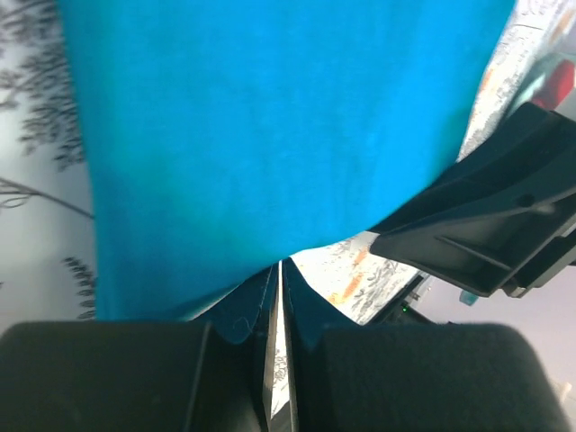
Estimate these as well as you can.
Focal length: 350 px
Q1. Nearer to camera: the spot at x=535, y=149, or the spot at x=303, y=75?
A1. the spot at x=303, y=75

Q2. Report the depth value at the spot at x=160, y=268.
A2. 98 millimeters

Q3. How much distance separates the camera from the spot at x=83, y=105?
A3. 65 millimeters

Q4. Please compute the straight-line distance between the spot at x=42, y=258 and the spot at x=160, y=268.
A4. 29 millimeters

Q5. What's the 3D distance the spot at x=53, y=170 to the spot at x=83, y=105?
A5. 14 millimeters

Q6. Is the spot at x=416, y=111 nearer the camera than the spot at x=42, y=258, or is it the reverse?
A6. the spot at x=42, y=258

Q7. Say how far the spot at x=303, y=75 is from the spot at x=535, y=149.
A7. 167 millimeters

Q8. Say the depth of the spot at x=53, y=170.
A8. 68 millimeters

